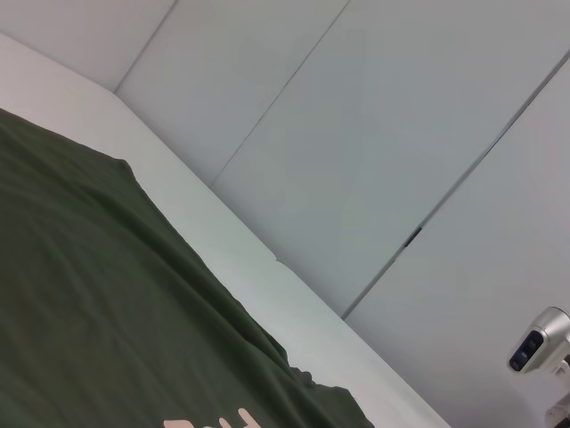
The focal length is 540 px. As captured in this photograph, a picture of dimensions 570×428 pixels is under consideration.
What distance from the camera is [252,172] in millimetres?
1034

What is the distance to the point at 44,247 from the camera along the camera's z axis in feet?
1.44

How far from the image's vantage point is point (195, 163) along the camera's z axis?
109.5cm

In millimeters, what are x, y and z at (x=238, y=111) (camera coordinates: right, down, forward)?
(-80, -209, 1065)

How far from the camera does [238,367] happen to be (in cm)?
47.6

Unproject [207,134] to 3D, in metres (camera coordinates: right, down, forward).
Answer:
(-0.145, -0.168, 1.092)

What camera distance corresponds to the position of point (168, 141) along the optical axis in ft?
3.70

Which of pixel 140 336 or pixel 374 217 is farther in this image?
pixel 374 217

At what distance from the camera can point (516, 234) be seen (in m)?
0.82

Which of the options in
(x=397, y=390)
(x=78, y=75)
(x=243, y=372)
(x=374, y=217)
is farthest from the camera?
(x=78, y=75)

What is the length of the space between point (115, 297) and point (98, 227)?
0.12 meters

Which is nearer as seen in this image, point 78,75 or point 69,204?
point 69,204

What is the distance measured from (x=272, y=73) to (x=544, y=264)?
1.899ft

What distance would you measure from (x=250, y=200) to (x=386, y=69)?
33.8cm

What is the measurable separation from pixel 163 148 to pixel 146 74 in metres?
0.20

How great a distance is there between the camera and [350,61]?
38.34 inches

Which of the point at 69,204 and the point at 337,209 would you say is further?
the point at 337,209

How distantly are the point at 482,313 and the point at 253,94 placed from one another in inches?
22.46

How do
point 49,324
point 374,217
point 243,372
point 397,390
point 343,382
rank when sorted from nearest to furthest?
point 49,324 < point 243,372 < point 343,382 < point 397,390 < point 374,217

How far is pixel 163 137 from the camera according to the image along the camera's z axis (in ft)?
3.72

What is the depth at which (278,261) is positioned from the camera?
3.058 feet

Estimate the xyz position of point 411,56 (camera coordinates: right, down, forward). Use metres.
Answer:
(0.225, -0.273, 0.925)

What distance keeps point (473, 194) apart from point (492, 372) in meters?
0.27
